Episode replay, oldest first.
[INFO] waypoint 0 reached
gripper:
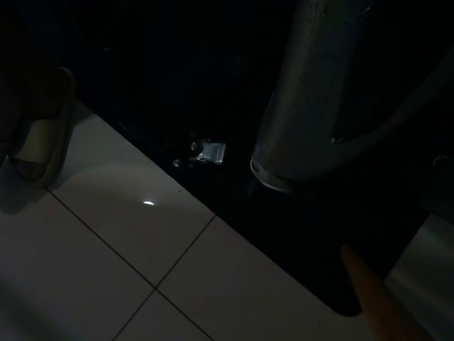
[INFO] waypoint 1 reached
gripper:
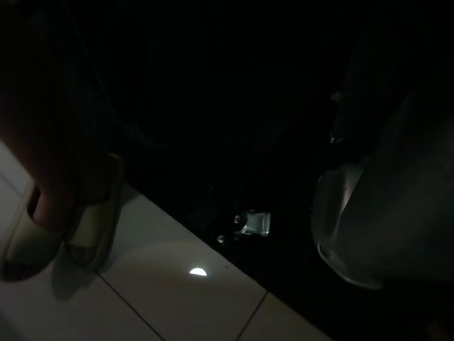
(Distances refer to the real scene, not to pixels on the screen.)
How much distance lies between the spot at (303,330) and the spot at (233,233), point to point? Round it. 20 centimetres
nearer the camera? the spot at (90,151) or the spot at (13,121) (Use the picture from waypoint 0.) the spot at (13,121)
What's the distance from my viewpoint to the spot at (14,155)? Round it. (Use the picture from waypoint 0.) 54 centimetres
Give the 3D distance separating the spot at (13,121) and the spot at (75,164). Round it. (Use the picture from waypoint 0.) 13 centimetres
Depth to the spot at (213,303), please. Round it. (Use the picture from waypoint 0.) 53 centimetres
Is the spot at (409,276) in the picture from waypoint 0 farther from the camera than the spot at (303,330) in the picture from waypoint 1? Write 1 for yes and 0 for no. 1
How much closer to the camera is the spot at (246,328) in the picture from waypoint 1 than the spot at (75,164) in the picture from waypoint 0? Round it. 9 centimetres
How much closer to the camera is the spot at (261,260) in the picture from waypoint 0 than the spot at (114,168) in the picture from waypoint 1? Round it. 9 centimetres
